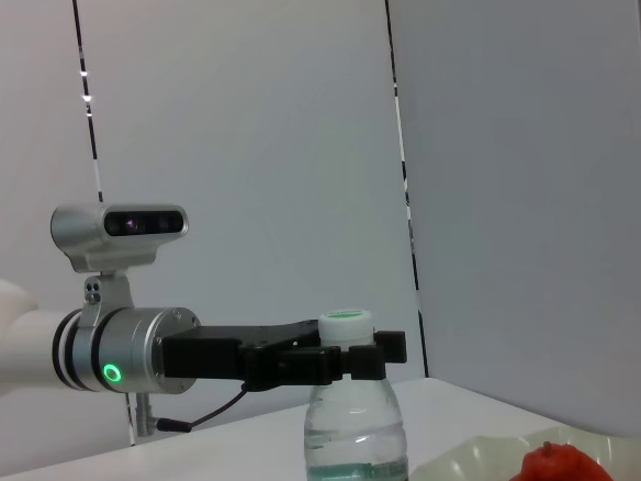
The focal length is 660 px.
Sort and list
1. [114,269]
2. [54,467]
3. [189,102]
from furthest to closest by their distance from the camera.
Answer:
[189,102], [54,467], [114,269]

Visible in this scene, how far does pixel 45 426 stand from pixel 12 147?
0.326m

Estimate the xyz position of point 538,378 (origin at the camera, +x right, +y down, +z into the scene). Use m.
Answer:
(0.244, 0.154, 0.741)

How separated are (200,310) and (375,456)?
20.44 inches

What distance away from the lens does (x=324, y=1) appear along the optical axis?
0.906 metres

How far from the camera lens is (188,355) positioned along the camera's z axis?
1.387ft

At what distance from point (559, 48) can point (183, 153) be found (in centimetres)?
45.8

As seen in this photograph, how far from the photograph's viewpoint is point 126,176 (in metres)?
0.826

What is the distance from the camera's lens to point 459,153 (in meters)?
0.821

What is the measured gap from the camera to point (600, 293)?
64.3cm

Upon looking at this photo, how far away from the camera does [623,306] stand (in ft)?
2.032

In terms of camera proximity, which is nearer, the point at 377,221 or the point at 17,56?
the point at 17,56

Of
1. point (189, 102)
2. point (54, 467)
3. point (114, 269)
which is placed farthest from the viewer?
point (189, 102)

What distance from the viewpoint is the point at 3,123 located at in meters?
0.781

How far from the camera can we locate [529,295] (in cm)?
73.6

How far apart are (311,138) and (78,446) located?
480mm

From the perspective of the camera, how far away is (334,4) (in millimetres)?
911

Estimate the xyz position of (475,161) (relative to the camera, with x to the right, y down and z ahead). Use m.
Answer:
(0.187, -0.094, 0.796)

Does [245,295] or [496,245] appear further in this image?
[245,295]

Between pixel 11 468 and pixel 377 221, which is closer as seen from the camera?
pixel 11 468

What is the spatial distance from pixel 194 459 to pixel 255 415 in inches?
6.00

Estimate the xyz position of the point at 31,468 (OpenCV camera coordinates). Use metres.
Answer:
(-0.333, 0.263, 0.781)

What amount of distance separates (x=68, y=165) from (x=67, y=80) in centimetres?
10.1
